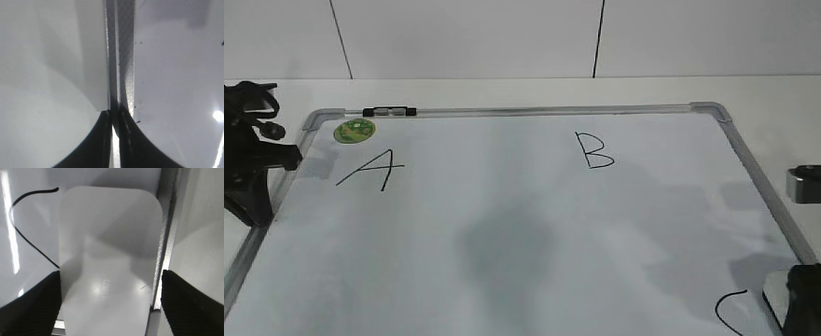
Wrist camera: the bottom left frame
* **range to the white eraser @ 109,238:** 10.2cm
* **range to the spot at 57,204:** 12.7cm
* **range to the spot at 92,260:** 10.6cm
